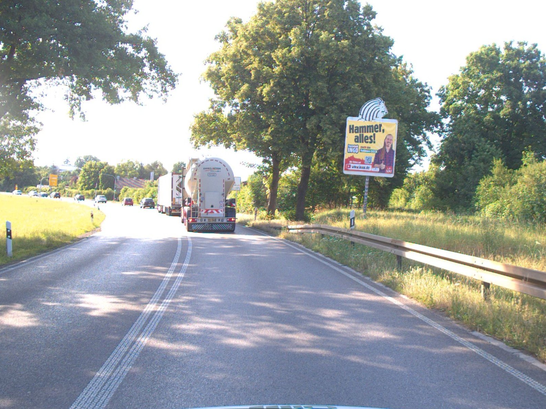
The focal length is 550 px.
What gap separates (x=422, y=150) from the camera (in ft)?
191

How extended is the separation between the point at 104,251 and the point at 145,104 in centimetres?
1309

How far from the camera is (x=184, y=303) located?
844 cm

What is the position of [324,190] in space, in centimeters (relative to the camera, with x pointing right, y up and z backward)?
(457, 119, -4906)

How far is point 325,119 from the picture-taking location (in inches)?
1123

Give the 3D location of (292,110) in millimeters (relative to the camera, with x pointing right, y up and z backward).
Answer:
(1054, 4836, -29852)

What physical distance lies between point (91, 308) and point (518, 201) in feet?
108

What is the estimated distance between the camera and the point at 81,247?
18841mm

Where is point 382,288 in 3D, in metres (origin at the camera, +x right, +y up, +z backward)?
(2.03, -1.49, -10.23)

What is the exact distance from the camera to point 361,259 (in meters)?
13.3

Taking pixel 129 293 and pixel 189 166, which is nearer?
pixel 129 293

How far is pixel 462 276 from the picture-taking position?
9.66 metres

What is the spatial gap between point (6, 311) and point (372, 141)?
72.7 feet

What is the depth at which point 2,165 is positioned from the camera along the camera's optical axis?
857 inches

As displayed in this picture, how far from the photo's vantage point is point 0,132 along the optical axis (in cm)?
2279

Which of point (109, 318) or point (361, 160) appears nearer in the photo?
point (109, 318)

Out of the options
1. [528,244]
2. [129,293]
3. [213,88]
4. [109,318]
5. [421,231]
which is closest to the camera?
[109,318]

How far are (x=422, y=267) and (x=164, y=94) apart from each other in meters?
18.2

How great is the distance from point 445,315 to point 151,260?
28.7 feet

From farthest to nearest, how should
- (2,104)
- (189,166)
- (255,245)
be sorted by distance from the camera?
(189,166)
(2,104)
(255,245)

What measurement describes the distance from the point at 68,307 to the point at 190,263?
6024mm

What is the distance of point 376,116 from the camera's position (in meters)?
27.5
